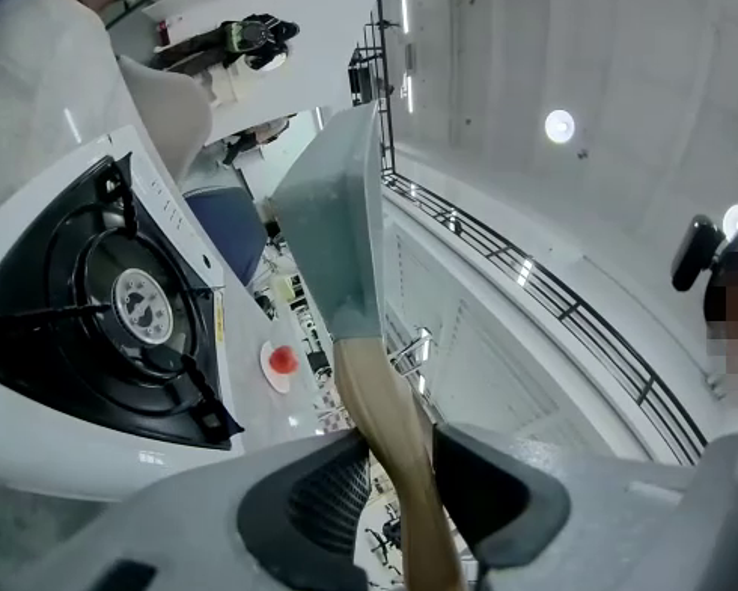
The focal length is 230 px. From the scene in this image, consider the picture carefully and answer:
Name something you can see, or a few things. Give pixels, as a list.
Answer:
- handle (401, 450)
- pan (333, 238)
- burner (116, 314)

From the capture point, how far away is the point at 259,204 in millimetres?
5677

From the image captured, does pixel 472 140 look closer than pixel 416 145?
Yes

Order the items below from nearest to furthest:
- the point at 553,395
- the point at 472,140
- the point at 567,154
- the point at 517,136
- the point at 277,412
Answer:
1. the point at 277,412
2. the point at 553,395
3. the point at 567,154
4. the point at 517,136
5. the point at 472,140

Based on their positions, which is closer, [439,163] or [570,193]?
[570,193]

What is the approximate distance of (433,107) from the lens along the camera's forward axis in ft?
17.793

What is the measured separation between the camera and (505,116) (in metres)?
3.634

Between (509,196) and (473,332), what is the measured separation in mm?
3403

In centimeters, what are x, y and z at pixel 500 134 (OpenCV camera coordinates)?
(276.1, -363.1, 396.0)

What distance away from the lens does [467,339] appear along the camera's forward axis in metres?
3.097

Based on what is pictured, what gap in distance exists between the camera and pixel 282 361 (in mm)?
558

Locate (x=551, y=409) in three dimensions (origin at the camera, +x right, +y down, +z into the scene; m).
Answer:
(1.955, 1.221, 1.794)

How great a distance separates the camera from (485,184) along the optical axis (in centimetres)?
469.9

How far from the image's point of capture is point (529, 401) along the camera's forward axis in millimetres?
2133

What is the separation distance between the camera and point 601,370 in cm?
126.4

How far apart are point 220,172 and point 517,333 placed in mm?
6414

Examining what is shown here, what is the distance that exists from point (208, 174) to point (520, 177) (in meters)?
6.717

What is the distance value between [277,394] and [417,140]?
27.197ft
